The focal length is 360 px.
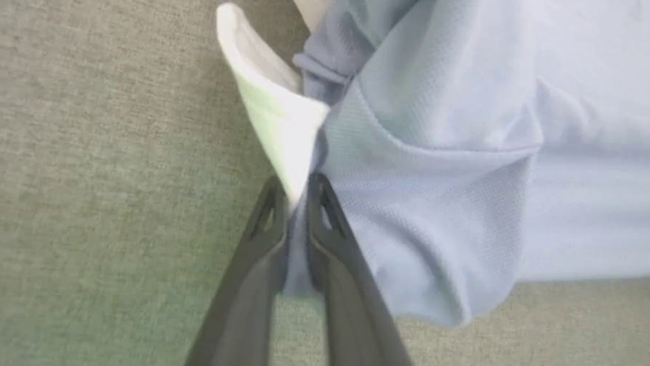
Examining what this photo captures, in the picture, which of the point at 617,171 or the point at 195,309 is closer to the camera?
the point at 195,309

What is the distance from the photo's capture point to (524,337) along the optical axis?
17.9cm

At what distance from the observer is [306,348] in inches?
5.09

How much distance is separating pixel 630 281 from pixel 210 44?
0.867 feet

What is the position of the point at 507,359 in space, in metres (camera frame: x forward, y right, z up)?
(0.173, 0.084, -0.081)

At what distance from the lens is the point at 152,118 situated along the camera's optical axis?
0.109 m

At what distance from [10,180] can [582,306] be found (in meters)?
0.258

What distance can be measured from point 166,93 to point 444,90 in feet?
0.283

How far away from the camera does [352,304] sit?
0.226 ft

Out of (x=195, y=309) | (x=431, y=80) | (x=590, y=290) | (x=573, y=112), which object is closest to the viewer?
(x=431, y=80)

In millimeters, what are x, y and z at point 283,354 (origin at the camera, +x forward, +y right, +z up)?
(125, -15, -60)

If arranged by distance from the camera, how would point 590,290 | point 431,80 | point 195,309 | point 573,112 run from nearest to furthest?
point 431,80
point 195,309
point 573,112
point 590,290

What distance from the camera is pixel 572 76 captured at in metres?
0.213

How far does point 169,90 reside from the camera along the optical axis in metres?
0.112

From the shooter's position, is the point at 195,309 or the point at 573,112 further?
the point at 573,112

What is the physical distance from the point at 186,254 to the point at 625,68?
29.9cm

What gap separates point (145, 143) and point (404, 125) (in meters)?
0.080

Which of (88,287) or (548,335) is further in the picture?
(548,335)

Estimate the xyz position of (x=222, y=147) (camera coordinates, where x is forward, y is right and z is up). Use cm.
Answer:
(11.9, -3.5, 1.2)

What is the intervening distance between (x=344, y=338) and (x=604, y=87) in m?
0.250

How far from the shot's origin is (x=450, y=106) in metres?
0.095

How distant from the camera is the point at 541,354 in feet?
0.602

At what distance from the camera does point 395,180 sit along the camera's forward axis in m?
0.107
